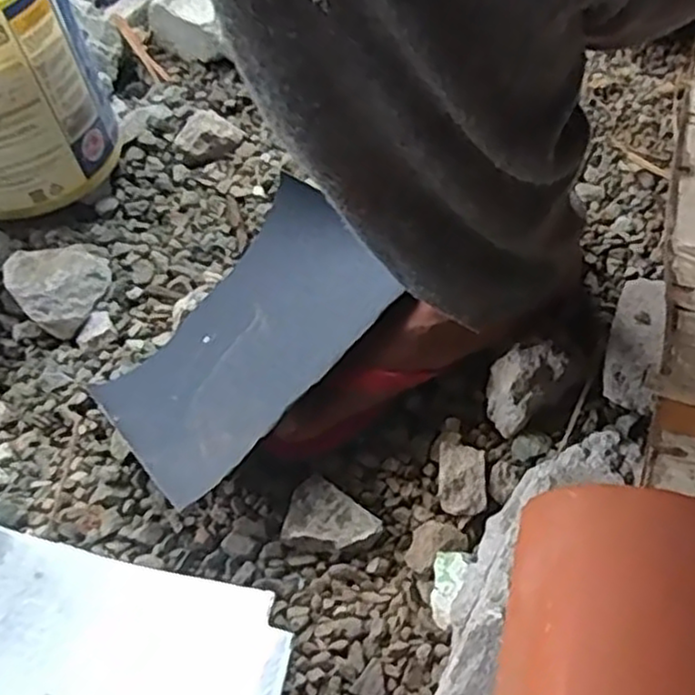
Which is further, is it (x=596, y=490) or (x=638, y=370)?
(x=638, y=370)

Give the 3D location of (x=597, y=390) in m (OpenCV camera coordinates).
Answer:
(0.175, 0.030, 0.494)

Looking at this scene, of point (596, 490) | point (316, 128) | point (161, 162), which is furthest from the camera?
point (161, 162)

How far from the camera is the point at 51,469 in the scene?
1.749 feet

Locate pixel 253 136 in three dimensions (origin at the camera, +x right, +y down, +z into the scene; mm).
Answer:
(-87, -201, 707)

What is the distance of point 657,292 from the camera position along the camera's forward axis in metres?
0.507

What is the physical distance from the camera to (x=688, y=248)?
20.32 inches

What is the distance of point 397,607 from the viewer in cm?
45.0

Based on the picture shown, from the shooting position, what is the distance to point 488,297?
1.424ft

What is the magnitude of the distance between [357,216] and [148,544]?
285mm

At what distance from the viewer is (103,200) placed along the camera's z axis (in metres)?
0.681

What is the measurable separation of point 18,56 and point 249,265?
0.734ft

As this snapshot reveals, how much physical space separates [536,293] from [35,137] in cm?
41.1

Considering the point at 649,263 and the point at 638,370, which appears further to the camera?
the point at 649,263

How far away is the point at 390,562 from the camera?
1.551 feet

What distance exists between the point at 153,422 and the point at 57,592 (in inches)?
4.83

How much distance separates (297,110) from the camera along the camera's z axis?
0.853 feet

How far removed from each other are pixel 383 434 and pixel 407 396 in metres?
0.032

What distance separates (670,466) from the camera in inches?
14.63

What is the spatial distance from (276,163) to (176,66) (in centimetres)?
18.3

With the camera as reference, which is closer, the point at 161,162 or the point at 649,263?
the point at 649,263

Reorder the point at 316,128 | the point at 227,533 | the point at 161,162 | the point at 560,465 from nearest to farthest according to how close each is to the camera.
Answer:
the point at 316,128
the point at 560,465
the point at 227,533
the point at 161,162

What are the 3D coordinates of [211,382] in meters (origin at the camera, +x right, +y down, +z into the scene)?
(-0.091, 0.024, 0.508)
